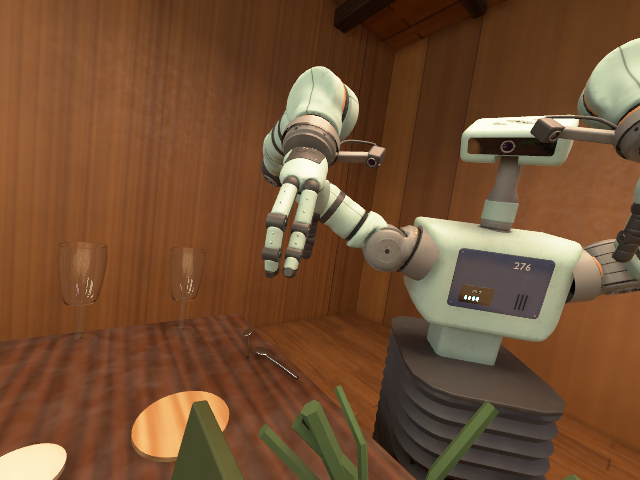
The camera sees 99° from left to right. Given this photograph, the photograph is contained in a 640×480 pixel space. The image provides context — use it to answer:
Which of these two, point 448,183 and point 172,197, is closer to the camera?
point 172,197

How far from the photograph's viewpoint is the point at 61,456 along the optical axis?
0.404 m

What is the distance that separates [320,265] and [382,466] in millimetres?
2656

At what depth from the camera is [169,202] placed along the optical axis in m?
2.094

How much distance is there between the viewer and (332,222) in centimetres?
61.3

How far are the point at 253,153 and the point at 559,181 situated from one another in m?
2.463

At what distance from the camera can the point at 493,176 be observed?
242.4 cm

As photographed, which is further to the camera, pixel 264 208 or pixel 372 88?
pixel 372 88

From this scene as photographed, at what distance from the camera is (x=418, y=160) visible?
3.014 meters

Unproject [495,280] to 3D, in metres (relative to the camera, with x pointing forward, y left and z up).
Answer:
(0.575, -0.370, -0.085)

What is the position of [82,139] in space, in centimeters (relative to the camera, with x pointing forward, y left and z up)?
(174.0, 151.5, 64.1)

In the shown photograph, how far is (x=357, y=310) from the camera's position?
3.604 m

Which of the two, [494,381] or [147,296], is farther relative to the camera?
[147,296]

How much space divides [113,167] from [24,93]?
1.761ft

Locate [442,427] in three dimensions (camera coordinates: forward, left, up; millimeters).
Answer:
(545, -245, -375)

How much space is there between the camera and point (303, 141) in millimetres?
286

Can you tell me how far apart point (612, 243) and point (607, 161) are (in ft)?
6.548

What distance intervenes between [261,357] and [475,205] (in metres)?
2.472

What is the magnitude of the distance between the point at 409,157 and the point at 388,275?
1.385 m

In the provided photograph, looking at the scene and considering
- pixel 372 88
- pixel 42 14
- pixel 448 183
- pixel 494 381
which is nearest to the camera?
pixel 494 381

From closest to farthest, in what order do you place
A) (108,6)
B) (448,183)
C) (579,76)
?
(108,6) → (579,76) → (448,183)

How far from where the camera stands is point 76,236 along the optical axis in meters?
1.794

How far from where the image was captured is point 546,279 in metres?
0.561
